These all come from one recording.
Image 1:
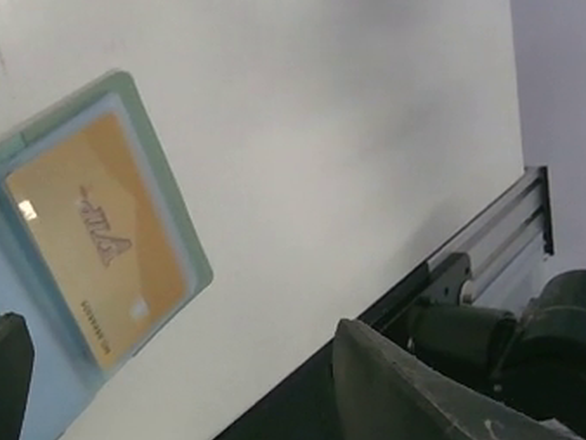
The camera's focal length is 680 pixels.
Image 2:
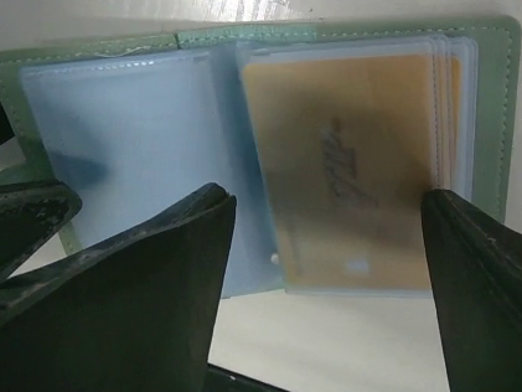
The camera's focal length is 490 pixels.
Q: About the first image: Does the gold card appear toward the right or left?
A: left
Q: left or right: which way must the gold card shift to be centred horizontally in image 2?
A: left
